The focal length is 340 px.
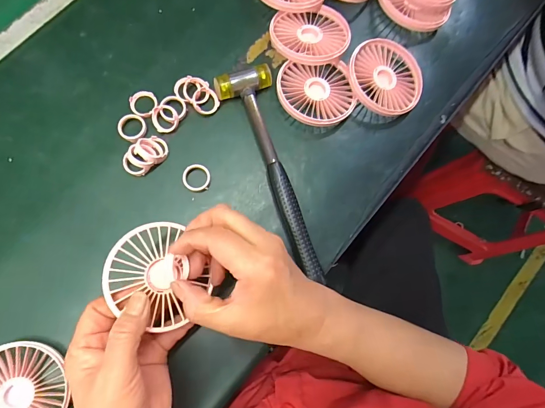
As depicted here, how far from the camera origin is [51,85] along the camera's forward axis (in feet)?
1.21

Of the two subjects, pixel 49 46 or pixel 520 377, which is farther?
pixel 49 46

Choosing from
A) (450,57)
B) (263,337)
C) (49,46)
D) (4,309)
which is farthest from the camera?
(450,57)

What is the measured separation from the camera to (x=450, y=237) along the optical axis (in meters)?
1.06

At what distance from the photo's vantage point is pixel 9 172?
0.35m

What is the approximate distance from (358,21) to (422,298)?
0.45 m

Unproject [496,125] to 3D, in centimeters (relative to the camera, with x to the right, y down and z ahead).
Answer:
(39.9, -14.0, 60.8)

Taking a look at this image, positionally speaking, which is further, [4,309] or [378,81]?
[378,81]

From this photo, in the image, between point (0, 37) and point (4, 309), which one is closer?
point (4, 309)

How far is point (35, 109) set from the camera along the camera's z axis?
0.36 m

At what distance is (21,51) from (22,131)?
0.09m

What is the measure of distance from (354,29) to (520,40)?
359mm

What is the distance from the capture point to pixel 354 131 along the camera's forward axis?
386mm

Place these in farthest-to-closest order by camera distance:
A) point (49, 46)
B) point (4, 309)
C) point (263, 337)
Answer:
point (49, 46), point (4, 309), point (263, 337)

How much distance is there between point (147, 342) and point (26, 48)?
341 mm

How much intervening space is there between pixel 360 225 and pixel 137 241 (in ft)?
0.73

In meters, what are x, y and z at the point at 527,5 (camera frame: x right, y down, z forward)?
(0.337, -0.262, 0.452)

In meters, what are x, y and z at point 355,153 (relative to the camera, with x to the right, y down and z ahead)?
(0.093, -0.057, 0.380)

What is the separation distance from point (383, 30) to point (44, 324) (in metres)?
0.48

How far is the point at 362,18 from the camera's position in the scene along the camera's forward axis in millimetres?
414

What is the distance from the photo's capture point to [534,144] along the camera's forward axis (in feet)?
1.91

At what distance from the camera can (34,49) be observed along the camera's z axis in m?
0.37

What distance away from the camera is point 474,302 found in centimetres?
134.8
